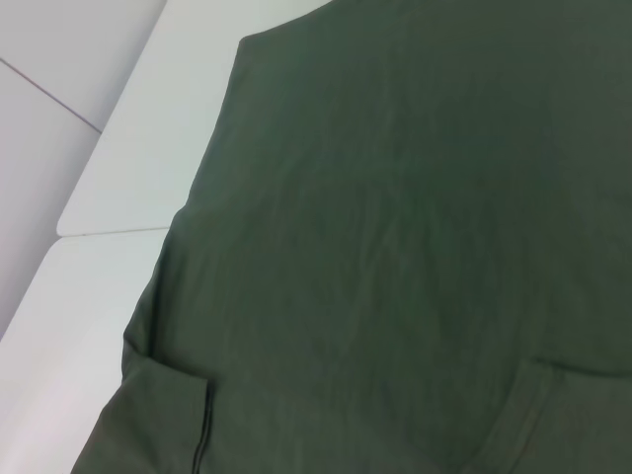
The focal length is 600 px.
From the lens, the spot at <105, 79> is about 88.4 cm away.
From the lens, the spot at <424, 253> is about 42.0 cm away.
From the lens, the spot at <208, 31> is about 82.2 cm away.
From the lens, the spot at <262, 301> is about 49.2 cm away.
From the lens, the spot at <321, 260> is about 47.6 cm away.
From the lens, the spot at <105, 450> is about 50.5 cm away.
